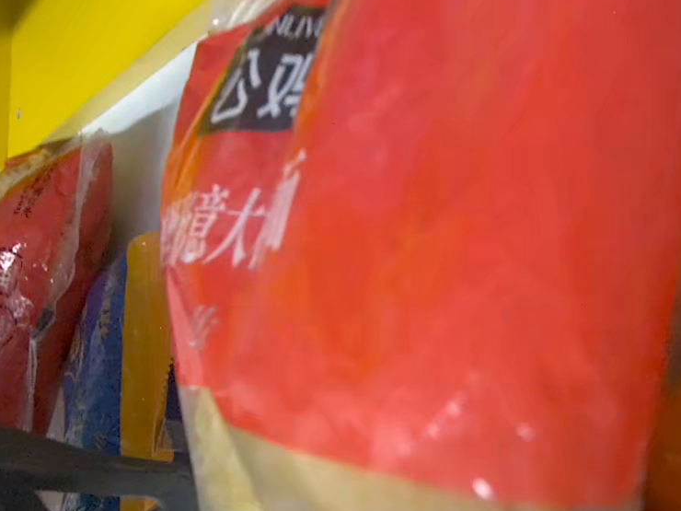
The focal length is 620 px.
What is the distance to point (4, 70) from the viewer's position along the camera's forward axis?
579 millimetres

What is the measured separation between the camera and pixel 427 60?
0.263 feet

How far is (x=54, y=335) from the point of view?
32.9cm

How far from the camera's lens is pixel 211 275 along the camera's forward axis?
119 mm

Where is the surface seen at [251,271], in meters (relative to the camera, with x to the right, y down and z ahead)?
(-0.013, 0.003, 0.109)

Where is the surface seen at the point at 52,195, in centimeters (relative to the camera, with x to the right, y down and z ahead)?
(-12.7, -2.5, 33.4)

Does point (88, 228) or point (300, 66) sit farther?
point (88, 228)

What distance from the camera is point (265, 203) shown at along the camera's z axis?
0.369 ft

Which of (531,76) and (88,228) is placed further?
(88,228)

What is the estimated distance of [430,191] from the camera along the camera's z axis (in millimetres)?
78

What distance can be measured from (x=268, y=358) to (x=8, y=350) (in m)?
0.28

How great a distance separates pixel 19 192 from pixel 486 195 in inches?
12.67

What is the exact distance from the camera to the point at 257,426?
0.322 feet

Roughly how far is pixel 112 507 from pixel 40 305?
0.12m

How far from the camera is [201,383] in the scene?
0.12 m

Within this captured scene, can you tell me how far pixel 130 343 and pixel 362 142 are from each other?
8.94 inches

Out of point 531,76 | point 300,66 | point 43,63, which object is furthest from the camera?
point 43,63

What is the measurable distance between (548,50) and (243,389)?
0.214 feet

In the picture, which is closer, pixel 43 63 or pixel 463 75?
pixel 463 75

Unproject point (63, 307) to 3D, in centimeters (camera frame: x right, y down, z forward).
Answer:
(-12.3, 2.4, 33.0)

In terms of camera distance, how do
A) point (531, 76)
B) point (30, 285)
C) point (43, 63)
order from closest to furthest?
point (531, 76) → point (30, 285) → point (43, 63)

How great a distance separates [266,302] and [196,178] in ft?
0.13

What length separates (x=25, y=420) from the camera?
0.33 meters
